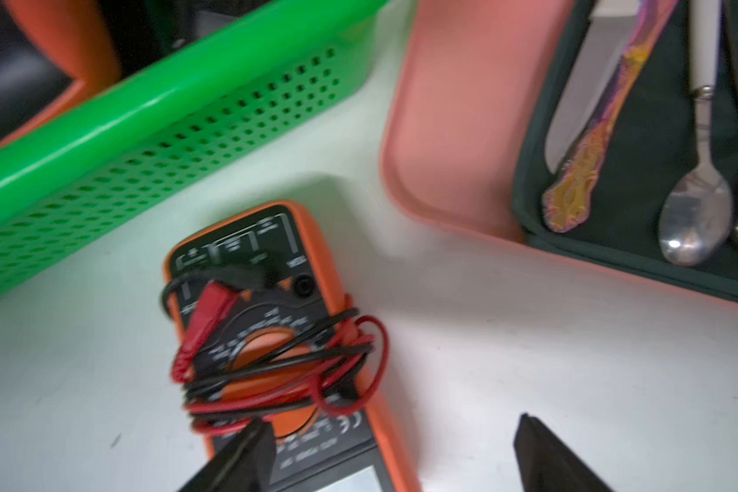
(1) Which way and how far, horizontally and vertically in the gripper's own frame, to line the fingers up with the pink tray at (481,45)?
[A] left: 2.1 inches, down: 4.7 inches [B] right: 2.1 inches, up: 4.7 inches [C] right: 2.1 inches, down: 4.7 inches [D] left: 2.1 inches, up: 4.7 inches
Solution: B
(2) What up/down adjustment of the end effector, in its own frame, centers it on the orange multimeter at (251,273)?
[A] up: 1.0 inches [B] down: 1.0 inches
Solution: A
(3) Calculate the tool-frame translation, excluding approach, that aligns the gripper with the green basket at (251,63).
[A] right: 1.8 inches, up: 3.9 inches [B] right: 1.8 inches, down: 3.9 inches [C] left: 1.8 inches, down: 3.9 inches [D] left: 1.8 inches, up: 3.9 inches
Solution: D
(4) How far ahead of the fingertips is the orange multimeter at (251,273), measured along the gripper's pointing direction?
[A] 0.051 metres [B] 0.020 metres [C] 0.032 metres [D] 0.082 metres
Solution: A
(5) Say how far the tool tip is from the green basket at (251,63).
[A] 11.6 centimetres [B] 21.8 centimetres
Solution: A
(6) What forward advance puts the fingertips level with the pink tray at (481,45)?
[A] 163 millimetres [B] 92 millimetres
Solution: A
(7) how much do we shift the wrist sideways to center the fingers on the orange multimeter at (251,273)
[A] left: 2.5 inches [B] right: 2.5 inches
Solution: A
